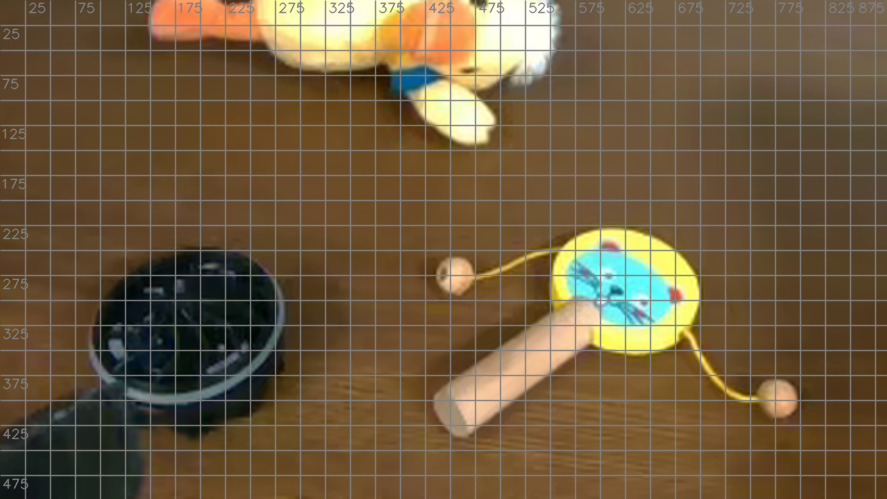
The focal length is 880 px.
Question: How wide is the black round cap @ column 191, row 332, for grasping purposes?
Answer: about 0.053 m

